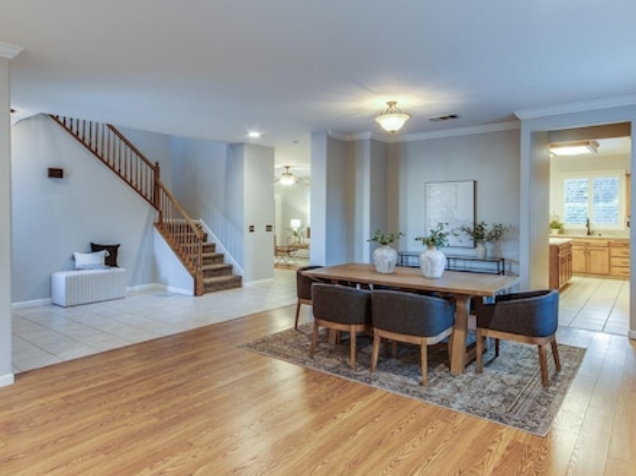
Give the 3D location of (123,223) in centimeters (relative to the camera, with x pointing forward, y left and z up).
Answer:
(735, 332, 26)

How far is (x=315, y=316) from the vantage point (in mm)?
4039

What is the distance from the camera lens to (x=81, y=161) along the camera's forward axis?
677cm

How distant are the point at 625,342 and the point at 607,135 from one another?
2.50 m

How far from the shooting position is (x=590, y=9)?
8.63 feet

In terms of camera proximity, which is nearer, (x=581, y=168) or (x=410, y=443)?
(x=410, y=443)

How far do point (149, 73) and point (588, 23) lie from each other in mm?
3395

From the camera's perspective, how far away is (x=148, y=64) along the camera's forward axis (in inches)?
140

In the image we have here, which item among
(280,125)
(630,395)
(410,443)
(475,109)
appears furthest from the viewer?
(280,125)

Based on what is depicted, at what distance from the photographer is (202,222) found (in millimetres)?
8746

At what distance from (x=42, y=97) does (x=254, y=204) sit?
4.06m

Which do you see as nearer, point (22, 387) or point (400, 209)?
point (22, 387)

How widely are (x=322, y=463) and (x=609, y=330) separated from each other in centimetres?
422

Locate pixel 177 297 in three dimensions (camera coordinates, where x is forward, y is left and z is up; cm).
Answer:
(701, 226, -94)

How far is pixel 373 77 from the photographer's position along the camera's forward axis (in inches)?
154

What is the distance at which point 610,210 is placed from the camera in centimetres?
916

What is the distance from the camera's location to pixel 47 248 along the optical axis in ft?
21.0

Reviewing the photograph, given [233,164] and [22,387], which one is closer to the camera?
[22,387]

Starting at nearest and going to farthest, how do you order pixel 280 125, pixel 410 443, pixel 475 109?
1. pixel 410 443
2. pixel 475 109
3. pixel 280 125

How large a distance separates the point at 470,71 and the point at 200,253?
5.06 meters

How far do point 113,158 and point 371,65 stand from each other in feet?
18.3

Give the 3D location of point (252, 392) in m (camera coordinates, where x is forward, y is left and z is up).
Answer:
(3.32, 0.49, -1.15)

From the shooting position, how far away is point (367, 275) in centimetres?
432
